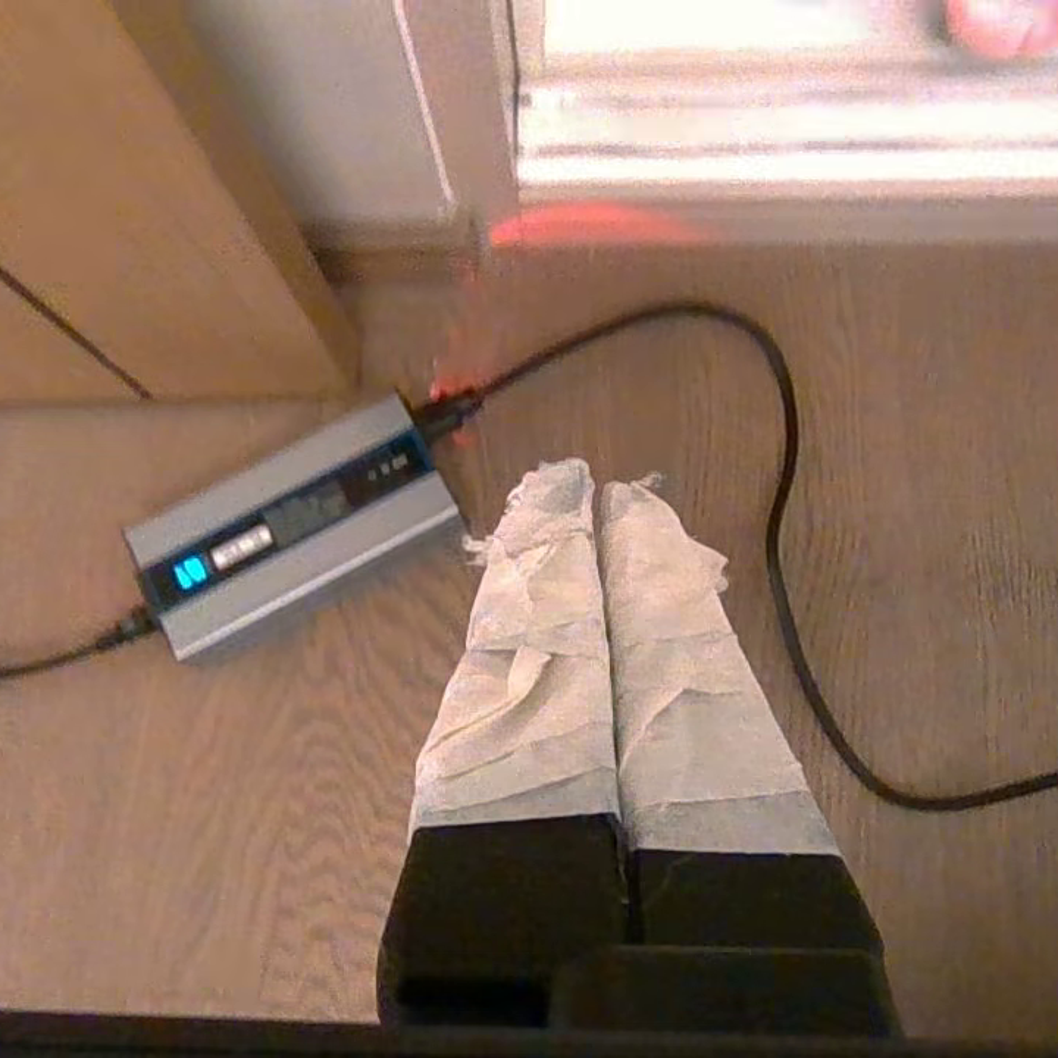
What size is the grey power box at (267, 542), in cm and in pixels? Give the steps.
Real span ≈ 21.6 cm
Opposite edges: (148, 605), (429, 457)
Span in the image = sqrt((429 - 148)^2 + (605 - 457)^2) = 318 px
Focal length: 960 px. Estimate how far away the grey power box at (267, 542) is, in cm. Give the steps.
Distance = focal length * real span / span in the image = 960 * 21.6 / 318 = 65.2 cm
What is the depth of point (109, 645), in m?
0.69
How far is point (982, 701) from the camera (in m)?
0.64
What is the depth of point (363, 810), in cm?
65.9
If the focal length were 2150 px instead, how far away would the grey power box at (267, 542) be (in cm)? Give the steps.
Distance = focal length * real span / span in the image = 2150 * 21.6 / 318 = 146.0 cm
